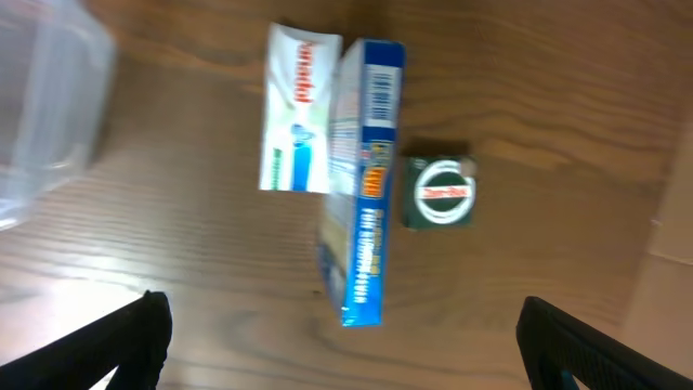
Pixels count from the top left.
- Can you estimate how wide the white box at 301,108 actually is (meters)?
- 0.047 m
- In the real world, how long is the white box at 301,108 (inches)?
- 4.6 in
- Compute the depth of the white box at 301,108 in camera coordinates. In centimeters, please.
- 25.6 cm
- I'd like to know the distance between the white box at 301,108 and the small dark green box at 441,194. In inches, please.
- 5.5 in
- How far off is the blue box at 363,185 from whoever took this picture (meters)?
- 0.202 m
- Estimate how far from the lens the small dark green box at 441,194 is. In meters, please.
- 0.305 m
